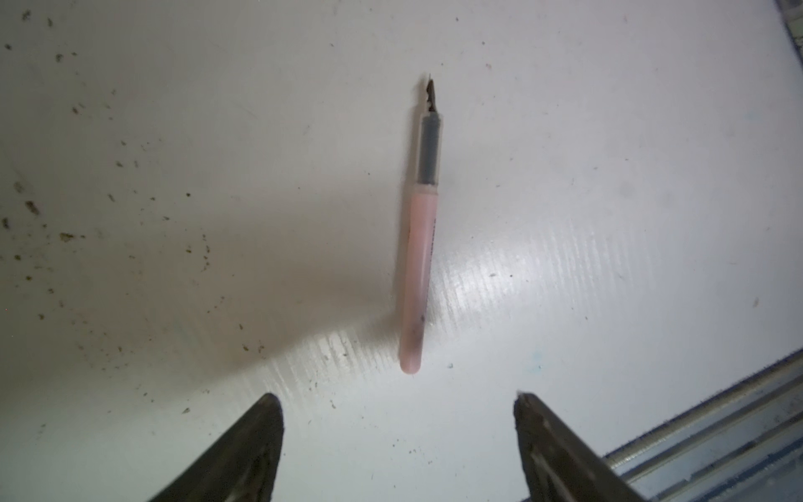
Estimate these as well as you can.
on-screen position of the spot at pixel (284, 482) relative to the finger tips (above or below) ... below
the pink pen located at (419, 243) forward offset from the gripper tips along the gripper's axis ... 0.051 m
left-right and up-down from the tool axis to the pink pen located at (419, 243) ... 0.010 m right, 0.035 m up
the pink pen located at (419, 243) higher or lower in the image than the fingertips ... higher
